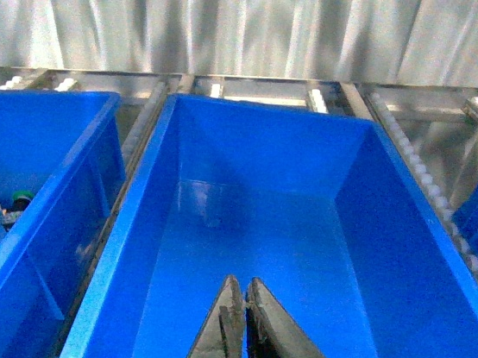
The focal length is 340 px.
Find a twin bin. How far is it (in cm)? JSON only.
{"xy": [299, 200], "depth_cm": 67.0}
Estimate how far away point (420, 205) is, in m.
0.419
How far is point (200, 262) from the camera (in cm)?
53.2
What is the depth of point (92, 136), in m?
0.463
